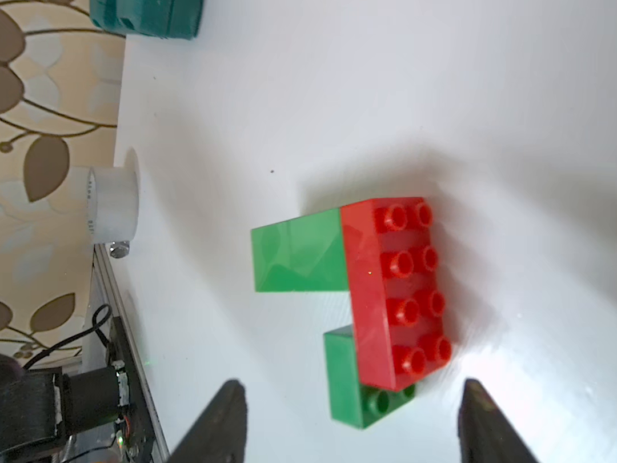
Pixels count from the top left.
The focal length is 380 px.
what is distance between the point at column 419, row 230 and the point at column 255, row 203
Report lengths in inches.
Approximately 5.3in
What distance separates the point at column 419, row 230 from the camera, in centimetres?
Approximately 15.0cm
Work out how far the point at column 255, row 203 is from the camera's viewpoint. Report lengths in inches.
Approximately 10.1in
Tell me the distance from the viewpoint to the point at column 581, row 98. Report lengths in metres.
Approximately 0.105m
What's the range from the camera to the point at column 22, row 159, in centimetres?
Approximately 65.3cm
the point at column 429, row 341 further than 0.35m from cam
No
